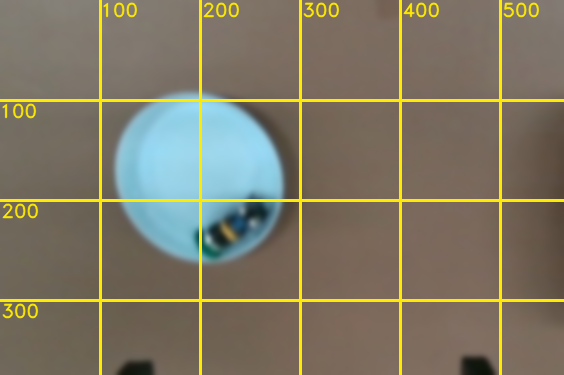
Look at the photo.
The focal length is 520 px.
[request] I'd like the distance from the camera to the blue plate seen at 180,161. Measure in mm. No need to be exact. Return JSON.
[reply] {"estimate_mm": 564}
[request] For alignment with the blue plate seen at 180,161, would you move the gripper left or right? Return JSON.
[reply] {"estimate": "left"}
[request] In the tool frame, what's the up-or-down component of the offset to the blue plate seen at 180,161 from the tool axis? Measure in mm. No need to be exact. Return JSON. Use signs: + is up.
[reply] {"up_mm": 38}
